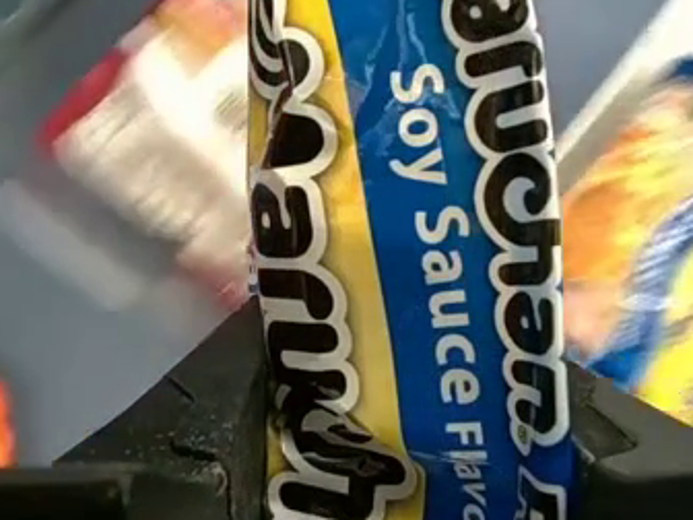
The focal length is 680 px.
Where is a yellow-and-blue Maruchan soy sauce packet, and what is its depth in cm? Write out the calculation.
Pixel: (382, 159)
Edges: (251, 228), (558, 211)
Size in the image = √((558 - 251)² + (228 - 211)²) = 307 px
True size ≈ 3.2 cm
Distance = focal length × true size / size in the image = 680 × 3.2 / 307 = 7.1 cm
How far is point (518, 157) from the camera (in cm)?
6.4
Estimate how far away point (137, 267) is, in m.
0.351
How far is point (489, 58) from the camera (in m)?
0.065
